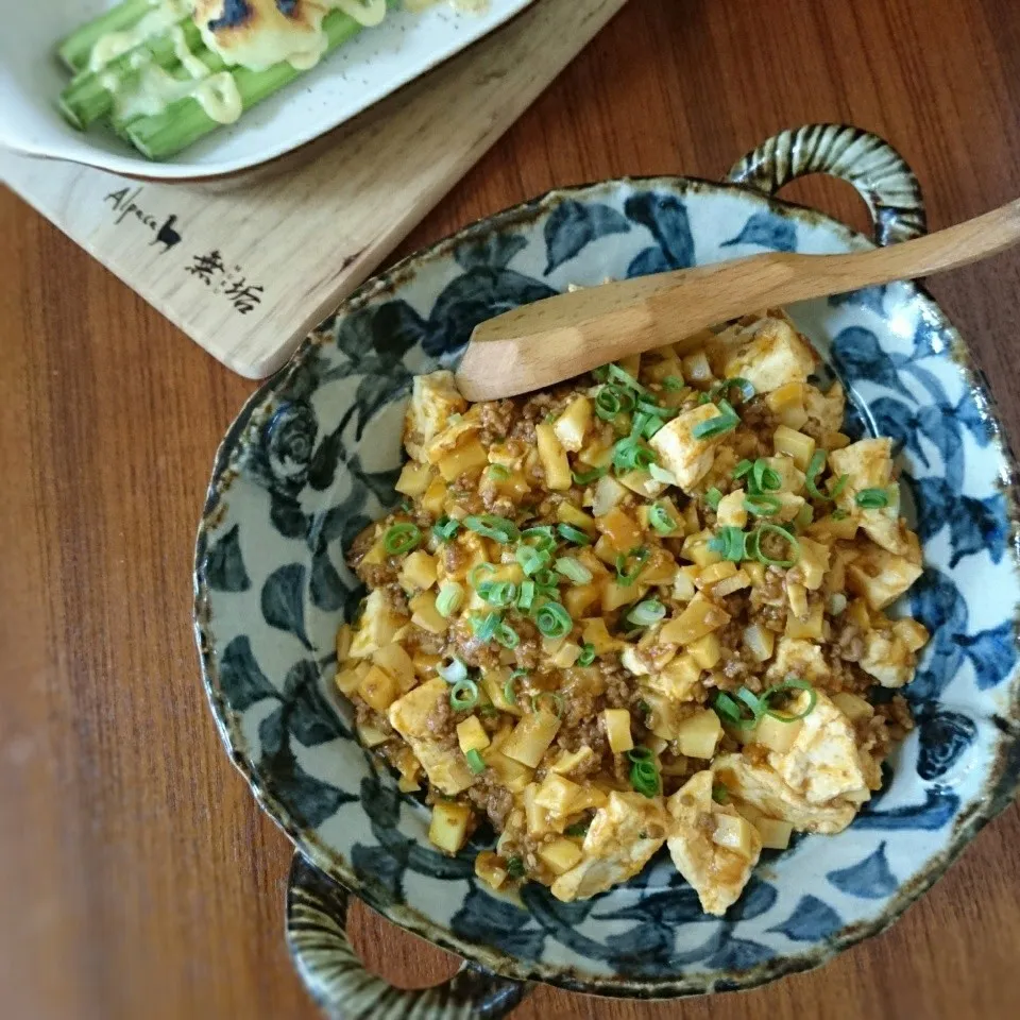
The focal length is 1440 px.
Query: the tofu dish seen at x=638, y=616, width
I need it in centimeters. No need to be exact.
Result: 17 centimeters.
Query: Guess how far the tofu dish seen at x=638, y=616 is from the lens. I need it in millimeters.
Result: 421 millimeters.
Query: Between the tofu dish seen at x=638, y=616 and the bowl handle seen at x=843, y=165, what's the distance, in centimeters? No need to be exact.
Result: 15 centimeters.
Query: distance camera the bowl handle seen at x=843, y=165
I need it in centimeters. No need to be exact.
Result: 43 centimeters.
